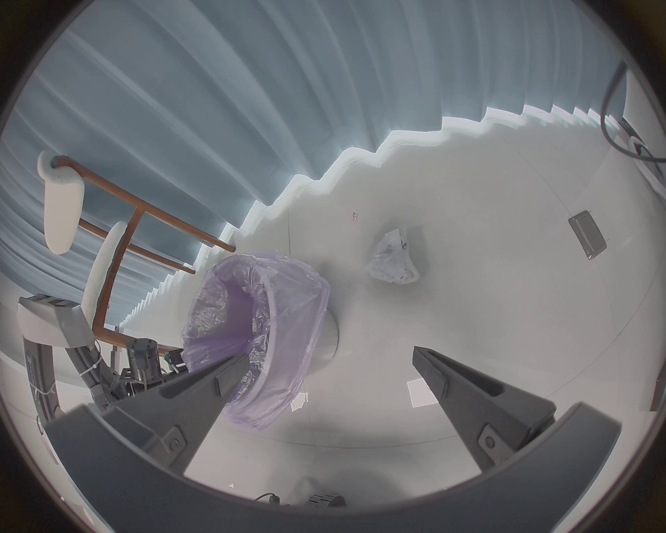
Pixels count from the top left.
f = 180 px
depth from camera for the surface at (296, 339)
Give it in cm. 19.0 centimeters.
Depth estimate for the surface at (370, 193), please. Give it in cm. 50.1 centimeters.
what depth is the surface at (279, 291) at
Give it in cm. 18.7 centimeters.
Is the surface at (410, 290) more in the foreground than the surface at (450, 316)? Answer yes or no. No.
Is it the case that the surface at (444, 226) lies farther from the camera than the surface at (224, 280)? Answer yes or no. Yes.
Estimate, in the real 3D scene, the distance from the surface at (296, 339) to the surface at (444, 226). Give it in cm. 39.5 centimeters.
